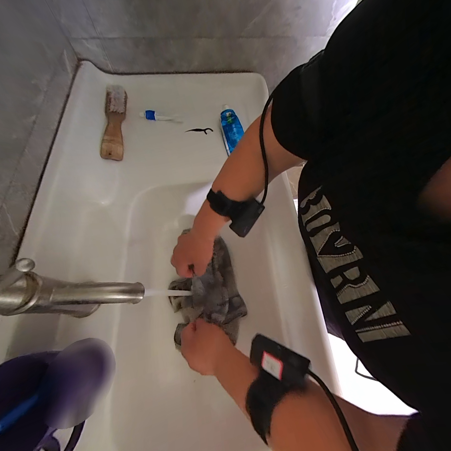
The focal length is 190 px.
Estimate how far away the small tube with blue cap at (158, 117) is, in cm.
50.2
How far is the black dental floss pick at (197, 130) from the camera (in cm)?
50.9
